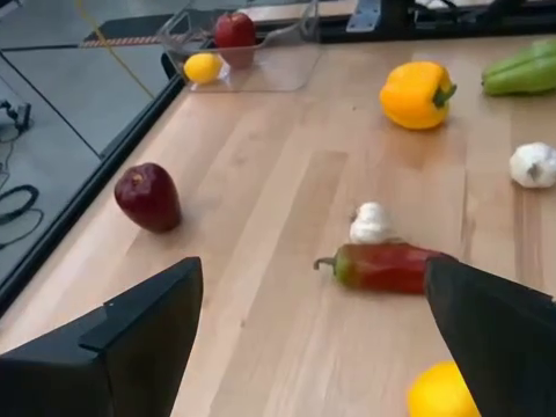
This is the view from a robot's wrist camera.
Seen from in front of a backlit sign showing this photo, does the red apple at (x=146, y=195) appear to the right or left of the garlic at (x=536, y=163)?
Left.
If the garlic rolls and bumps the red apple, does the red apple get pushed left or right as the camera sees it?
Left.
